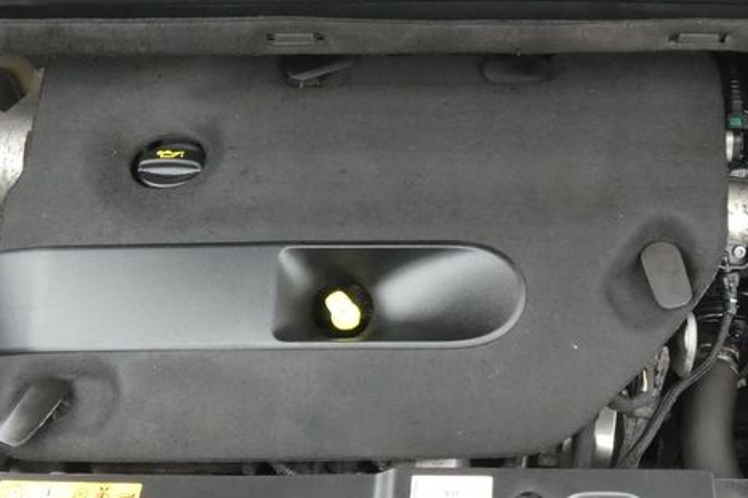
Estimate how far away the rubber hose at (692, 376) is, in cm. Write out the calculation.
Edges: (738, 276), (628, 468)
Actual span ~ 17.1 cm
Apparent span = sqrt((738 - 628)**2 + (468 - 276)**2) = 221 px
Focal length ~ 1180 px
Depth = focal length * actual span / apparent span = 1180 * 17.1 / 221 = 91.3 cm
